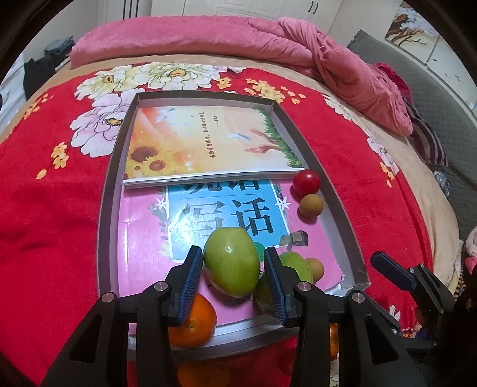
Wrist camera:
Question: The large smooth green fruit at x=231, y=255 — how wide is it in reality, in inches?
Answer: 1.5 inches

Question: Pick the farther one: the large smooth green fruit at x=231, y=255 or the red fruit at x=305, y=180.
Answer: The red fruit

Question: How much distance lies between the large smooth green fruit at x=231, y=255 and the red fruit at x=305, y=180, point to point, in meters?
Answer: 0.127 meters

